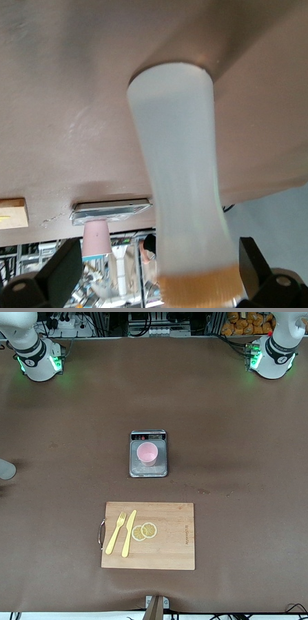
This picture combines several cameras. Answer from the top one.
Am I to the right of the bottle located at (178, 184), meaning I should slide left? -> No
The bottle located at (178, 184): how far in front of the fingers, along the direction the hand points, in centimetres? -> 1.4 cm.
